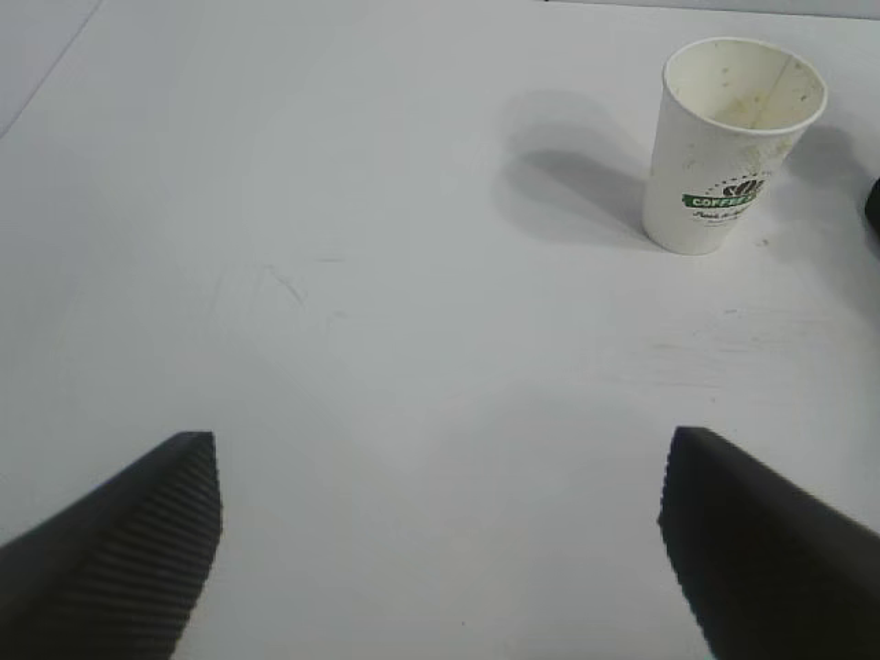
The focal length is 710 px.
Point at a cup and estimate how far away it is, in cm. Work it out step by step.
Pixel: (740, 96)
Opposite edges: (663, 100), (767, 179)
Apparent size = sqrt((767 - 663)^2 + (179 - 100)^2) = 131 px
Actual size ≈ 7.5 cm
Depth = focal length * actual size / apparent size = 710 * 7.5 / 131 = 40.6 cm
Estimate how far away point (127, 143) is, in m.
0.536
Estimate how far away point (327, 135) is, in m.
0.544
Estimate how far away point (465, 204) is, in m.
0.504
